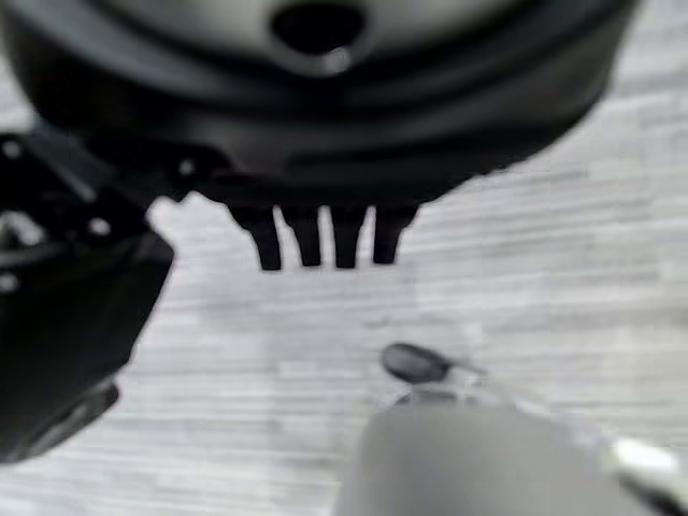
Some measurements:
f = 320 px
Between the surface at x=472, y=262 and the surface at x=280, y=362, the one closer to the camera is the surface at x=472, y=262.
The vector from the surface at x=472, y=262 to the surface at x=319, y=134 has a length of 0.559 metres.
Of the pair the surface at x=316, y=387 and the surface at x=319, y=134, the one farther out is the surface at x=316, y=387.
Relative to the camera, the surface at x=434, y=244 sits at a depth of 0.575 metres.
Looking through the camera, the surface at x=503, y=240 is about 0.555 metres away.
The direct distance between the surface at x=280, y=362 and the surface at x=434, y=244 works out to 0.383 metres.
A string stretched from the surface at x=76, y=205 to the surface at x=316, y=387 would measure 0.618 metres.
